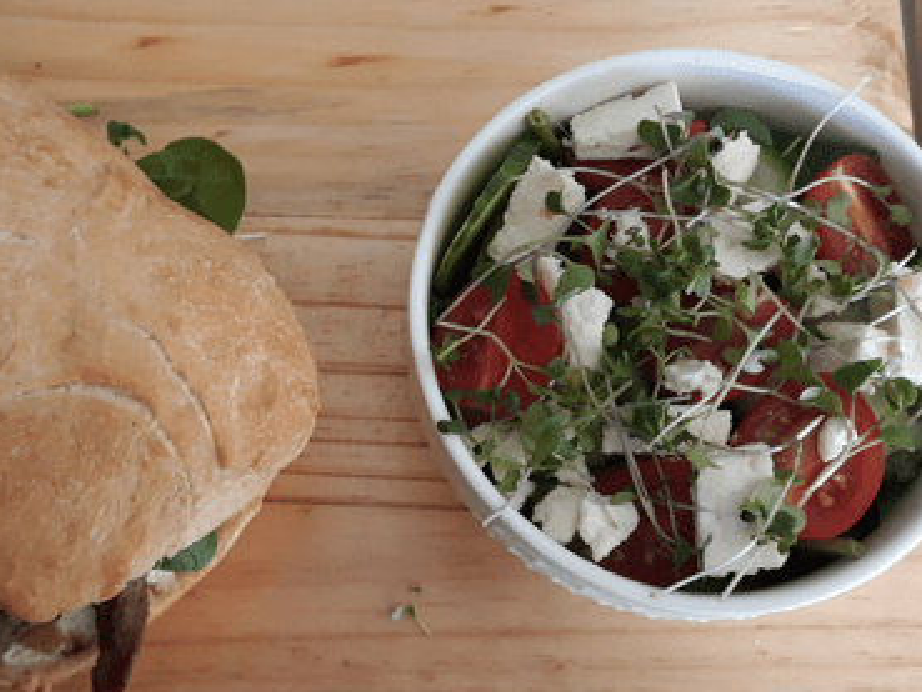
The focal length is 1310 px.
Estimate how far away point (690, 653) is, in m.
0.335
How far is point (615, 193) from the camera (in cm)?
28.2
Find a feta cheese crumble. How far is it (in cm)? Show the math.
Location: (728, 510)
Edge pixels: (733, 448), (733, 573)
Size in the image = 573 - 448 = 125 px
True size ~ 2.5 cm
Depth = focal length * true size / size in the image = 1310 * 2.5 / 125 = 26.2 cm
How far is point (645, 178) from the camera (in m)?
0.281
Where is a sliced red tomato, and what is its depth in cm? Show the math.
Location: (810, 465)
Edge pixels: (770, 398), (860, 515)
Size in the image = sqrt((860 - 770)**2 + (515 - 398)**2) = 148 px
True size ~ 3.1 cm
Depth = focal length * true size / size in the image = 1310 * 3.1 / 148 = 27.4 cm
